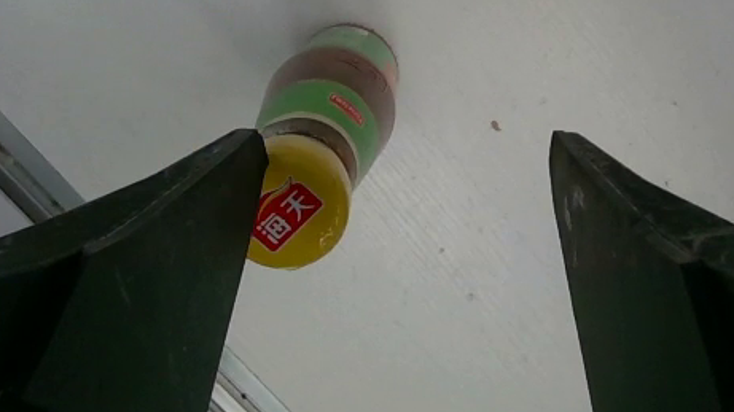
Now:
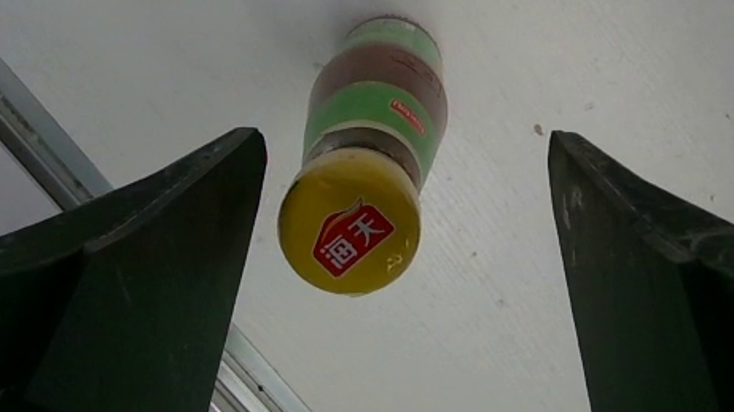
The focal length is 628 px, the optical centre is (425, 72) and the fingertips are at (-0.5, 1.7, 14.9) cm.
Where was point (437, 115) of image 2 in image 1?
[380, 109]
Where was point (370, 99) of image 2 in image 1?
[309, 94]
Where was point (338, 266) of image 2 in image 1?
[274, 241]
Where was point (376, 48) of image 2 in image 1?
[323, 51]
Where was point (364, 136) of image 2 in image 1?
[301, 125]
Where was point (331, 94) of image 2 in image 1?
[277, 93]
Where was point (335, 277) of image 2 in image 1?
[272, 252]
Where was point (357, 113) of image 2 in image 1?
[296, 106]
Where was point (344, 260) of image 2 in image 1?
[279, 235]
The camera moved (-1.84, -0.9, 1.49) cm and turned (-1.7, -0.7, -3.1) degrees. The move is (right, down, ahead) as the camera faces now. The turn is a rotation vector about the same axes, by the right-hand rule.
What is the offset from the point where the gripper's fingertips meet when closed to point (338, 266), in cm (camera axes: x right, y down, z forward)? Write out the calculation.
Match in image 1: (274, 241)
Lens distortion: small
With the camera's turn undone = (274, 241) rotated by (1.7, 0.7, 3.1) degrees = (275, 213)
Disparity in x = 275 - 338 = -63 px
Pixels from centre = 275 - 425 = -150 px
Depth = (focal length * move right - pixels from centre * move ahead) / disparity = (628 * (-1.84) - (-150) * 1.49) / (-63) = (-1155.52 - (-223.5)) / (-63) = -932.02 / (-63) = 14.8 cm
Right of the camera = (x - centre x) * depth / focal length = (338 - 425) * 14.8 / 628 = -2.1 cm
Down from the camera = (y - centre y) * depth / focal length = (266 - 72) * 14.8 / 628 = 4.6 cm
From the fingertips = (right, down, depth) - fingertips = (-2.1, 4.6, 14.8) - (-0.5, 1.7, 14.9) = (-1.6, 2.9, -0.1) cm
Is that point where the fingertips would close? no
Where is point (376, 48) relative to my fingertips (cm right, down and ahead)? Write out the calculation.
Match in image 1: (323, 51)
Lens distortion: small
With the camera's turn undone = (323, 51) rotated by (1.7, 0.7, 3.1) degrees = (332, 27)
Disparity in x = 332 - 376 = -44 px
Pixels from centre = 332 - 425 = -93 px
Depth = (focal length * move right - pixels from centre * move ahead) / disparity = (628 * (-1.84) - (-93) * 1.49) / (-44) = (-1155.52 - (-138.57)) / (-44) = -1016.95 / (-44) = 23.1 cm
Right of the camera = (x - centre x) * depth / focal length = (376 - 425) * 23.1 / 628 = -1.8 cm
Down from the camera = (y - centre y) * depth / focal length = (48 - 72) * 23.1 / 628 = -0.9 cm
From the fingertips = (right, down, depth) - fingertips = (-1.8, -0.9, 23.1) - (-0.5, 1.7, 14.9) = (-1.3, -2.6, 8.2) cm
Is that point where the fingertips would close? no
